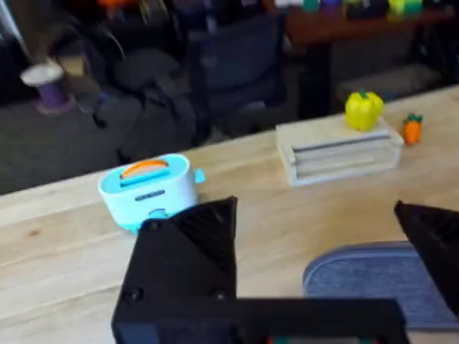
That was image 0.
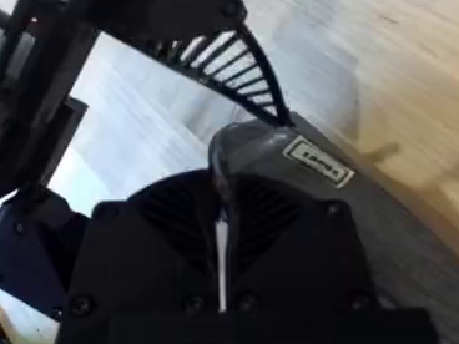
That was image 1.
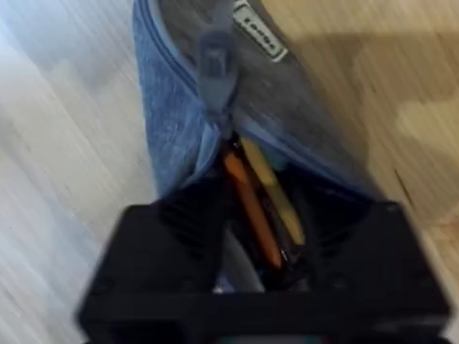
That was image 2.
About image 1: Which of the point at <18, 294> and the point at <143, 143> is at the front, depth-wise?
the point at <18, 294>
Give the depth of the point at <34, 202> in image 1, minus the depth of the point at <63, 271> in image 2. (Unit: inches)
-4 in
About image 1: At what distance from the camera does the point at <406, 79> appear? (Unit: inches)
11 in
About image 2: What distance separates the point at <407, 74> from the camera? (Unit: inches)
8 in
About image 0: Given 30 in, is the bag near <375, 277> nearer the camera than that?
yep
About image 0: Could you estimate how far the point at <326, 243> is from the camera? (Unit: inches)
19 in
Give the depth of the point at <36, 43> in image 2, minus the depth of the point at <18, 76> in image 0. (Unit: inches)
-99 in
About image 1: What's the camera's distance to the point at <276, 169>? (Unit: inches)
9 in
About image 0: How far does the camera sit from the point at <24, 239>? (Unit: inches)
22 in
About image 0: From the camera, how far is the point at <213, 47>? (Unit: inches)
53 in
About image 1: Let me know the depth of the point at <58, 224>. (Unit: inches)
9 in
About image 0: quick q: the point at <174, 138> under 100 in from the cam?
yep
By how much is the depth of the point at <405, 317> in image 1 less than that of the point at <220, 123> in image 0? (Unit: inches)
68 in
